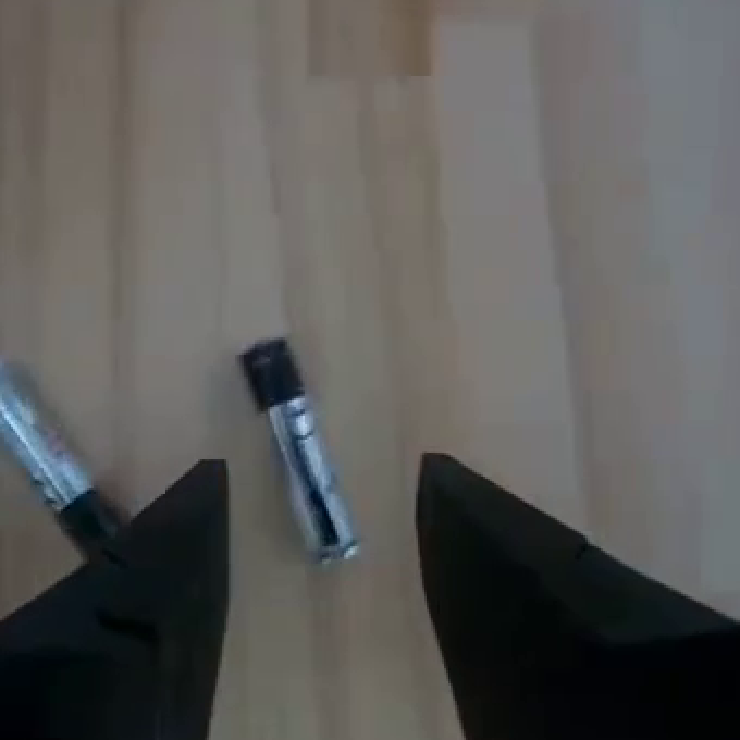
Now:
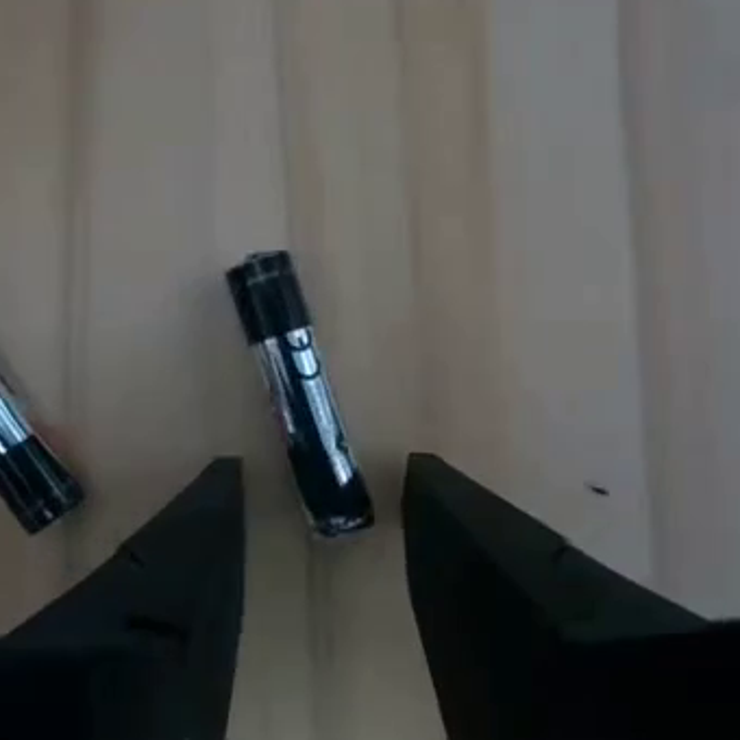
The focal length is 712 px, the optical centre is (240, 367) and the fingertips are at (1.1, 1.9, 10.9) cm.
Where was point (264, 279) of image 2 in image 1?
[269, 361]
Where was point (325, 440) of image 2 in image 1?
[319, 486]
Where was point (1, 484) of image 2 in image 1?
[67, 528]
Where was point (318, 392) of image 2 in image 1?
[312, 448]
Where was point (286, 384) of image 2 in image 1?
[287, 443]
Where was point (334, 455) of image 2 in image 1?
[326, 497]
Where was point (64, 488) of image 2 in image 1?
[115, 529]
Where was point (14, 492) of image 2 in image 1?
[77, 534]
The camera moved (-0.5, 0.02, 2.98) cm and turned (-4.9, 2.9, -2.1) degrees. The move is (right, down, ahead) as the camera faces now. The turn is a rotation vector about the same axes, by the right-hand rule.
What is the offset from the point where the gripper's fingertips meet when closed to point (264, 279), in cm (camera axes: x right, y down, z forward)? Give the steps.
Same point in image 1: (269, 361)
Lens distortion: small
With the camera's turn undone = (269, 361) rotated by (4.9, -2.9, 2.1) degrees = (234, 300)
Shift in x = 234 − 264 = -30 px
Pixels from centre = 234 − 240 = -6 px
Depth = (focal length × move right − pixels from centre × move ahead) / shift = (712 × (-0.5) − (-6) × 2.98) / (-30) = (-356 − (-17.88)) / (-30) = -338.12 / (-30) = 11.3 cm
Right of the camera = (x − centre x) × depth / focal length = (264 − 240) × 11.3 / 712 = 0.4 cm
Down from the camera = (y − centre y) × depth / focal length = (279 − 367) × 11.3 / 712 = -1.4 cm
From the fingertips = (right, down, depth) − fingertips = (0.4, -1.4, 11.3) − (1.1, 1.9, 10.9) = (-0.7, -3.3, 0.4) cm
Would closing now pinch that exact spot? no
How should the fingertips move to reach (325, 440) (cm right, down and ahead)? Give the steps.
Same point in image 1: (319, 486)
Lens distortion: small
With the camera's turn undone = (319, 486) rotated by (4.9, -2.9, 2.1) degrees = (279, 426)
Shift in x = 279 − 325 = -46 px
Pixels from centre = 279 − 240 = 39 px
Depth = (focal length × move right − pixels from centre × move ahead) / shift = (712 × (-0.5) − 39 × 2.98) / (-46) = (-356 − 116.22) / (-46) = -472.22 / (-46) = 10.3 cm
Right of the camera = (x − centre x) × depth / focal length = (325 − 240) × 10.3 / 712 = 1.2 cm
Down from the camera = (y − centre y) × depth / focal length = (440 − 367) × 10.3 / 712 = 1.1 cm
From the fingertips = (right, down, depth) − fingertips = (1.2, 1.1, 10.3) − (1.1, 1.9, 10.9) = (0.1, -0.8, -0.6) cm
Would closing now pinch that exact spot? yes
